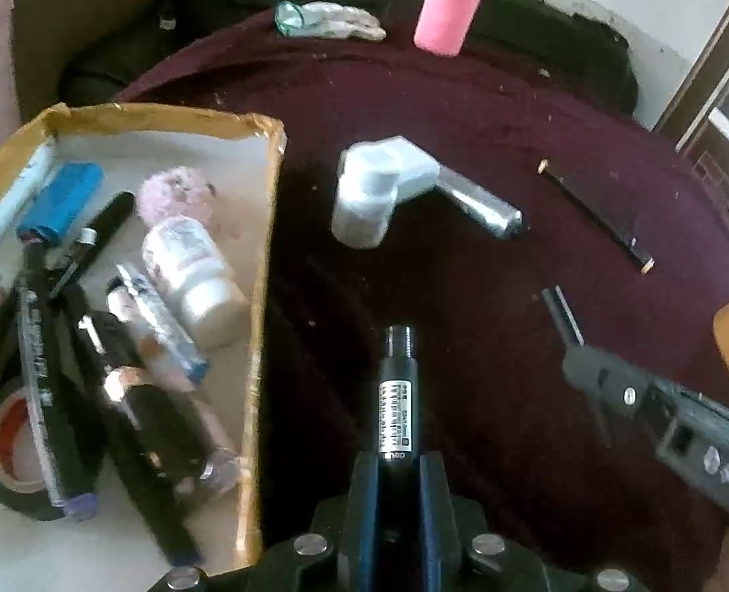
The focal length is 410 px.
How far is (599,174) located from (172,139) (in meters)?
0.436

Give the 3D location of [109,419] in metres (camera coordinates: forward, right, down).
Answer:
(0.129, -0.098, 0.042)

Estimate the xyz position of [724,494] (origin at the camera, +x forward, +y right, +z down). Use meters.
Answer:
(0.072, 0.102, 0.051)

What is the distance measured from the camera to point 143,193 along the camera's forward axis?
20.0 centimetres

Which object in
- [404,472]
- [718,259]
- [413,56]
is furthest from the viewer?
[413,56]

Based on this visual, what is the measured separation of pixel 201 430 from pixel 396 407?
0.071 meters

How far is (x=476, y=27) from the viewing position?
124.8cm

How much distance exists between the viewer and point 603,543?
0.150m

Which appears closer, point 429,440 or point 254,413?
point 254,413

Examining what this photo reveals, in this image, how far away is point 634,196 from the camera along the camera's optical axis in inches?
16.18

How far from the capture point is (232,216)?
23.2 centimetres

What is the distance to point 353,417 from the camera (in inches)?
6.78

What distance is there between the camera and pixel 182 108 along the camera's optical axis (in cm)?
24.2

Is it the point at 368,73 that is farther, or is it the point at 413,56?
the point at 413,56

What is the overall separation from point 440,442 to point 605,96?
171.8 centimetres

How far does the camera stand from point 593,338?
0.779 feet

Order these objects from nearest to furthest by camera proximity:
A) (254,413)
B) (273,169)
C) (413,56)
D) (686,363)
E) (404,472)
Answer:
(404,472) → (254,413) → (273,169) → (686,363) → (413,56)

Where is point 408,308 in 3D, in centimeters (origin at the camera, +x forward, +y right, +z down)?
(22.0, 2.4, 0.6)

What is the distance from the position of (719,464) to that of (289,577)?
0.114 m

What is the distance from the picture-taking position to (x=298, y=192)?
266 millimetres

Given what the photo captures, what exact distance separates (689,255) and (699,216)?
0.180 m

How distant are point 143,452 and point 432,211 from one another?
231 mm

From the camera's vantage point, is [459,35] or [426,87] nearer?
[426,87]
